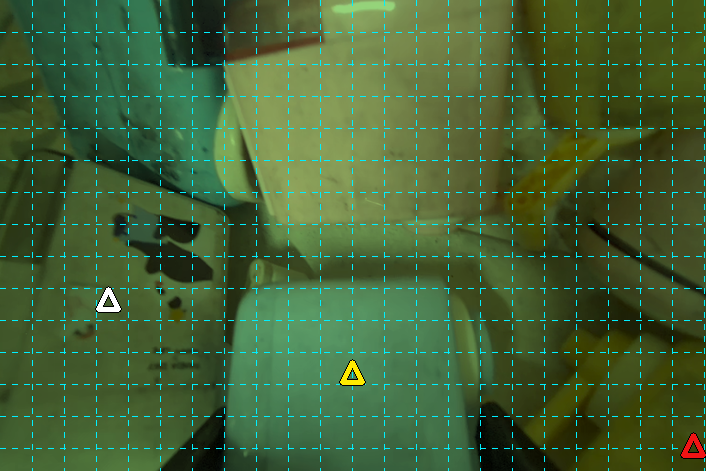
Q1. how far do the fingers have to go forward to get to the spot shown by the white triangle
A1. It's 1.1 centimetres.

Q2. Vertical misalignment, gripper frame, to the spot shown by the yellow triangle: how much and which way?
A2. 2.9 centimetres up in the wrist view.

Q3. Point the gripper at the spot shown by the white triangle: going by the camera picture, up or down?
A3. Up.

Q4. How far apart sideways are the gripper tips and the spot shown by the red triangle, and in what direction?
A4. For the spot shown by the red triangle: 8.2 centimetres to the right.

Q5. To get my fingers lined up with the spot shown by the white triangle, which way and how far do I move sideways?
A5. Maybe 7.0 centimetres to the left.

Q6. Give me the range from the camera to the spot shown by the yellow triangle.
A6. Around 7.7 centimetres.

